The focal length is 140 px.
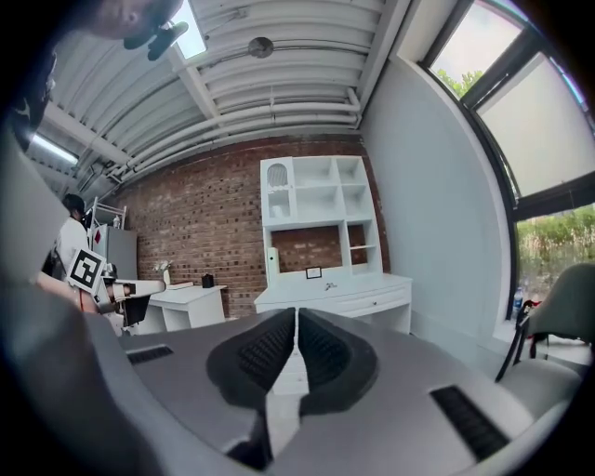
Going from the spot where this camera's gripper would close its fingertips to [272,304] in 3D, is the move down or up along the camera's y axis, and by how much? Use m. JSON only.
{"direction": "down", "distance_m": 0.318}

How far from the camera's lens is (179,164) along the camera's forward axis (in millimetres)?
1577

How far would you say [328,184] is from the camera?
1.23 m

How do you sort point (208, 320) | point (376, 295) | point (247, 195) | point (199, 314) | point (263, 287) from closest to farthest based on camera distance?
1. point (376, 295)
2. point (199, 314)
3. point (208, 320)
4. point (263, 287)
5. point (247, 195)

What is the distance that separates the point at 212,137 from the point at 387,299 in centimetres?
245.5

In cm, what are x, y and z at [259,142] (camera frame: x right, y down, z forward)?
(-54.6, -128.9, 163.5)

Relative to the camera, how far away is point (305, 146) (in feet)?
5.39

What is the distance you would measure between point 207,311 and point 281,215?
3.532 feet

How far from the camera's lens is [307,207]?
57.29 inches

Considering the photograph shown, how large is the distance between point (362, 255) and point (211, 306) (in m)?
1.61

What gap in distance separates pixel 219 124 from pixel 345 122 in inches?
61.56

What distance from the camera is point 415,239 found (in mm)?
1075

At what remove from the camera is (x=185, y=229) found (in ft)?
4.79

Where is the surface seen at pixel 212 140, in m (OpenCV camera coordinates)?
(-1.160, -1.287, 1.448)

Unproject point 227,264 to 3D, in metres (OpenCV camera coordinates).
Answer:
(-0.804, 0.288, 1.427)

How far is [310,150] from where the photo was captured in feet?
5.37

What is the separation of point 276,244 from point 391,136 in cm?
169.3

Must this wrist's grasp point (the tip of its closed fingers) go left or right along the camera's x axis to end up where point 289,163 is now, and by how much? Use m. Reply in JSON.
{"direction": "left", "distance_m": 0.096}

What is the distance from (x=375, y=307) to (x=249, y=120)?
2253mm

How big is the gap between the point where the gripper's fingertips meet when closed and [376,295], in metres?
0.87

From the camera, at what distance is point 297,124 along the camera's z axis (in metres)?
1.50

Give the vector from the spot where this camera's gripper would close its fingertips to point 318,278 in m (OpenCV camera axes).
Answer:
(0.179, 0.332, 1.200)

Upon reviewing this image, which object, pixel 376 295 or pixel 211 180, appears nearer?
pixel 376 295

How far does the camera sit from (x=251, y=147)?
1621mm

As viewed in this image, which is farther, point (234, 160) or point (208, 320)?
point (234, 160)

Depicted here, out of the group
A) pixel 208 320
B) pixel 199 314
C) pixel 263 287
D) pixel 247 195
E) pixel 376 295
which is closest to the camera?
pixel 376 295

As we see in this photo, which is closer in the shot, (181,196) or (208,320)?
(208,320)
